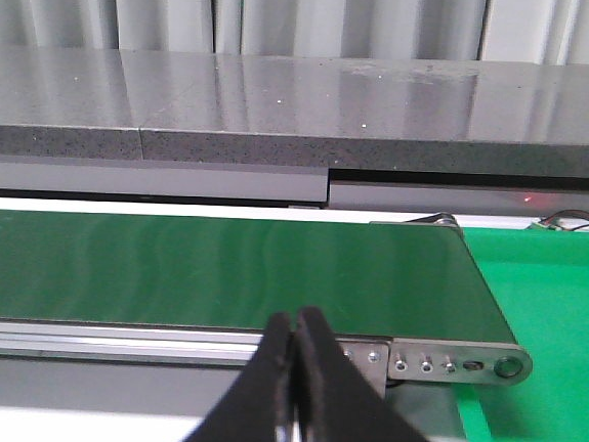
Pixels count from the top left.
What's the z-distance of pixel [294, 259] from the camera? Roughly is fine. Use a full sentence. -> Pixel [294, 259] appears at a camera distance of 38 centimetres.
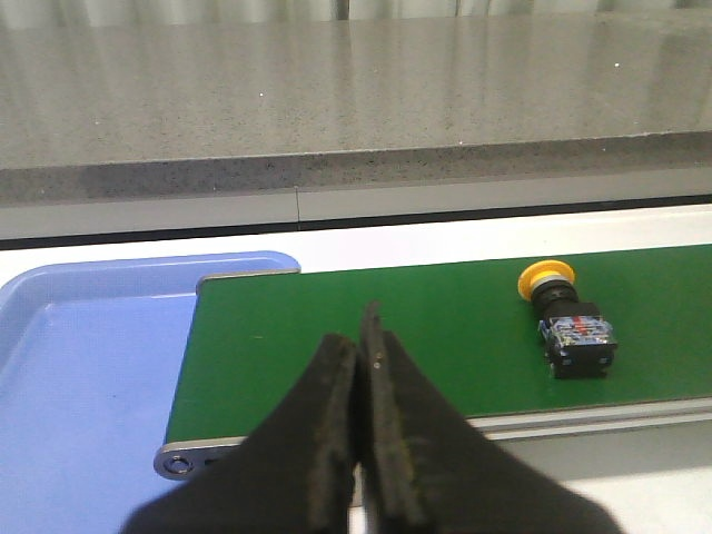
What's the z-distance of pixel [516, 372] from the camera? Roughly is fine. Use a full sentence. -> Pixel [516, 372] appears at a camera distance of 34 centimetres.
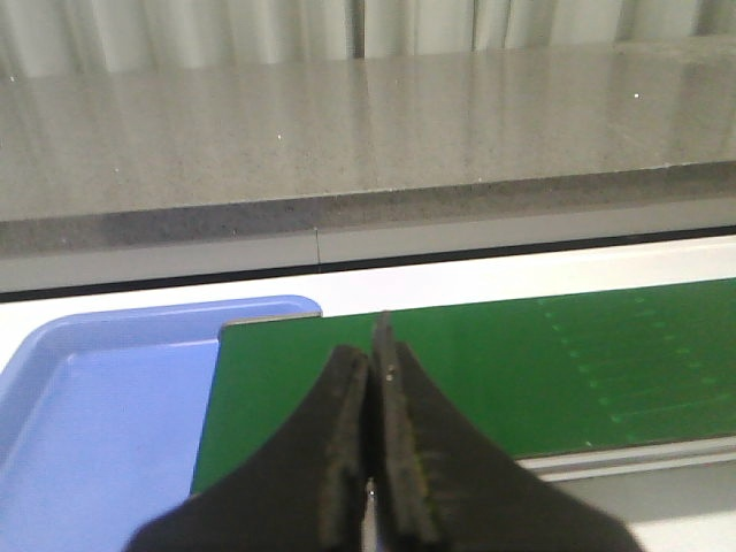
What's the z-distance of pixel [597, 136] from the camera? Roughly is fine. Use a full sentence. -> Pixel [597, 136] appears at a camera distance of 68 centimetres.
